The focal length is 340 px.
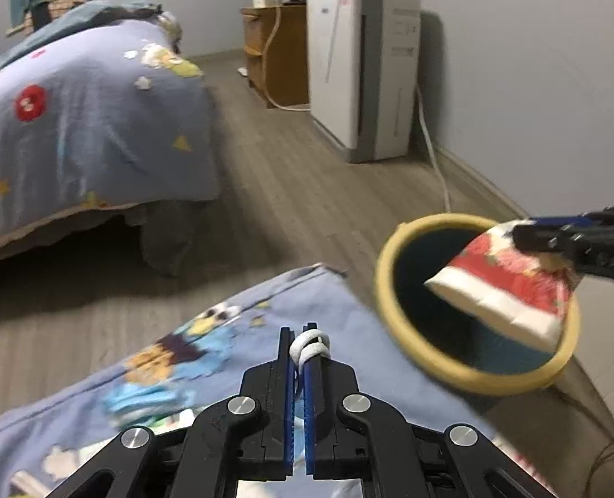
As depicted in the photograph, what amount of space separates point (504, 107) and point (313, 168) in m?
0.616

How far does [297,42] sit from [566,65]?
1.154 meters

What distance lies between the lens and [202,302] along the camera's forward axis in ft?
2.234

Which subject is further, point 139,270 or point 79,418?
point 139,270

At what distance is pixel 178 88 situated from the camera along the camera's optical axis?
540 mm

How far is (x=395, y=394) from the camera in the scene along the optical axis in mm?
286

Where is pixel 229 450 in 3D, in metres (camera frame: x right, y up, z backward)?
(-0.017, -0.044, -0.064)

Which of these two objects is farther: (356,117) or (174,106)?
(356,117)

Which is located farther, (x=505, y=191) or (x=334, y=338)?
(x=505, y=191)

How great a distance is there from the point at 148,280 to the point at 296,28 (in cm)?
123.5

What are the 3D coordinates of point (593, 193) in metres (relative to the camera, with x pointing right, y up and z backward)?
(0.631, 0.123, -0.552)

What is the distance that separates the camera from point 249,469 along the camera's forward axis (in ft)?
0.214

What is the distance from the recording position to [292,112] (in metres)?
1.484

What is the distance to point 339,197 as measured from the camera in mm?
953

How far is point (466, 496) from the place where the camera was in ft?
0.161

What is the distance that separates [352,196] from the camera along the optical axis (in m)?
0.957

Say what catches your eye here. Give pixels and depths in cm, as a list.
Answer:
- cup (506, 286): 19.0 cm

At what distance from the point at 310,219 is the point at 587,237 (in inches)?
29.98
